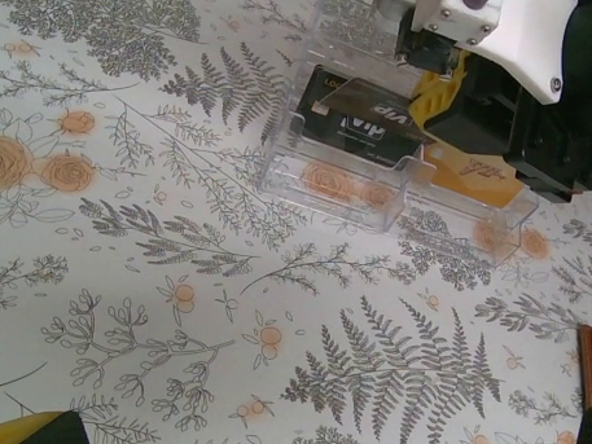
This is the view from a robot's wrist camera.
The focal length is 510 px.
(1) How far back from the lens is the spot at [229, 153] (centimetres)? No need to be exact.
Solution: 36 centimetres
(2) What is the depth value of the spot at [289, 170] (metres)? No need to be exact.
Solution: 0.37 metres
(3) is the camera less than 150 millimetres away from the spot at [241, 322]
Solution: No
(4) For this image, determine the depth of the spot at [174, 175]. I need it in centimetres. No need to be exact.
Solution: 34 centimetres
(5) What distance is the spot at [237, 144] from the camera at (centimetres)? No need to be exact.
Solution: 37 centimetres
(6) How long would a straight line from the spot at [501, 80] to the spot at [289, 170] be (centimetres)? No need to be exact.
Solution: 18 centimetres
